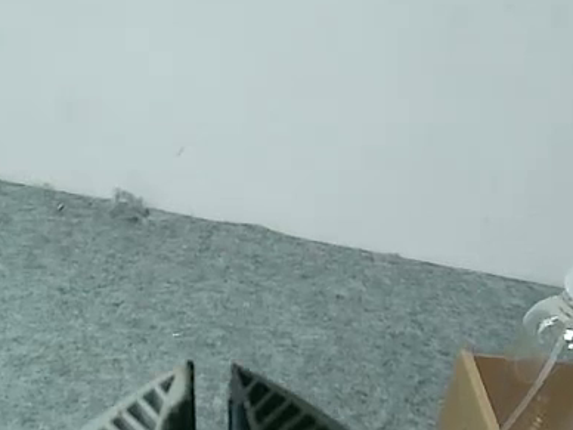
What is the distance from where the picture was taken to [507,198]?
47.7 centimetres

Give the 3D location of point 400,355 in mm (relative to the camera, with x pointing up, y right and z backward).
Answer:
(-85, 69, -399)

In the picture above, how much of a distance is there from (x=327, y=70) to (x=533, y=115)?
0.14 meters

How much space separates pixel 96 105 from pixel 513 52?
0.29 m

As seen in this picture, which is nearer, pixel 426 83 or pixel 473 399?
pixel 473 399

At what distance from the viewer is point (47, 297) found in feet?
1.34

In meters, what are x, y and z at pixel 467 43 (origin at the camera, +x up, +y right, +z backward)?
(0.107, 0.114, -0.435)

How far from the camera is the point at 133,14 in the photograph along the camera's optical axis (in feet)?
1.52

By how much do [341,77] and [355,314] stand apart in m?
0.16

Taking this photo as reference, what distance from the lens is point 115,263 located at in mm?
452

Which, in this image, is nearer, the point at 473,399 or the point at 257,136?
the point at 473,399

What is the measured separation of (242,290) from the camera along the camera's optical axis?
0.44 m

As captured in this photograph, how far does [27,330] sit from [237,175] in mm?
194

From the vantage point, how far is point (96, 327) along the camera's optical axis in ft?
1.27

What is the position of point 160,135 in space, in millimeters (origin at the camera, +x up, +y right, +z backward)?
(59, -94, -500)

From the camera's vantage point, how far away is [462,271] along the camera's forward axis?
0.50 meters

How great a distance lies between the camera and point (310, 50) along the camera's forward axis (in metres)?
0.45

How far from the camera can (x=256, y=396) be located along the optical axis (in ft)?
0.40

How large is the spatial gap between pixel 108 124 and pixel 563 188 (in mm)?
329

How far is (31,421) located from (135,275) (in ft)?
0.46
